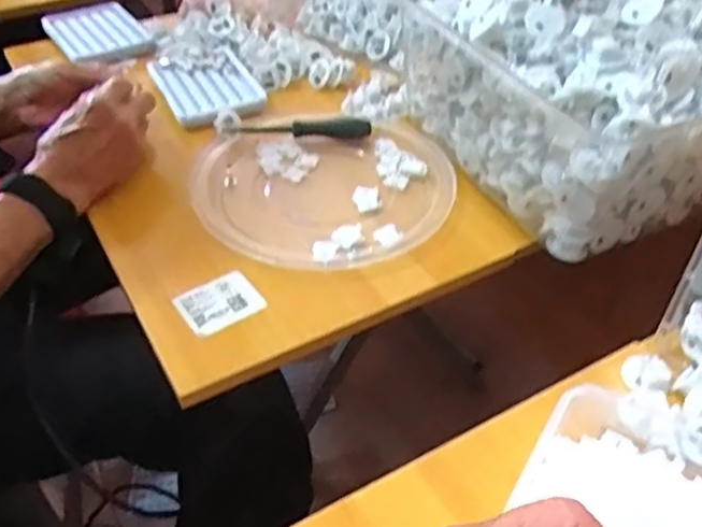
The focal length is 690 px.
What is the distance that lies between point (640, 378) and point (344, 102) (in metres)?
0.432

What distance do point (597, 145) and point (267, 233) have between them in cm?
28.1

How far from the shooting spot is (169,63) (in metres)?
0.813

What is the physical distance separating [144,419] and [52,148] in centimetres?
24.2

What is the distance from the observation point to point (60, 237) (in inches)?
23.03

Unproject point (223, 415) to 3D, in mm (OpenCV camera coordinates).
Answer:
(-107, 127, 581)

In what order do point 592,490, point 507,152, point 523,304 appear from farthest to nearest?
point 523,304, point 507,152, point 592,490

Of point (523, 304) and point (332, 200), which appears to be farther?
point (523, 304)

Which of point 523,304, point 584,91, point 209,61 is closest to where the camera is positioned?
point 584,91

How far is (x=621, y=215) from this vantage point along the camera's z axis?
545 mm

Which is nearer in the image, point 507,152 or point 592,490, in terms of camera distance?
point 592,490

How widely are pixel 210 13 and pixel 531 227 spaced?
20.30 inches

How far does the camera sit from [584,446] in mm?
419

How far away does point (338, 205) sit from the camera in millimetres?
622

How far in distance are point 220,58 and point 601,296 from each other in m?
0.621

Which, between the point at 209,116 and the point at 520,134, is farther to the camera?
the point at 209,116

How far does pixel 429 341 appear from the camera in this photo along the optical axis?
3.448 ft

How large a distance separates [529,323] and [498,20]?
56.6 centimetres

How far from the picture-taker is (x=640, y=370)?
480mm

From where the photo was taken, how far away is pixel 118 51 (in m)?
0.833

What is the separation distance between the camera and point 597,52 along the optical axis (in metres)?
0.534

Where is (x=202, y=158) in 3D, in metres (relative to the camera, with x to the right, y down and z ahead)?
(-0.144, -0.101, 0.673)

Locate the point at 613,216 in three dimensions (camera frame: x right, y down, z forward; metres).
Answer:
(0.206, -0.037, 0.541)
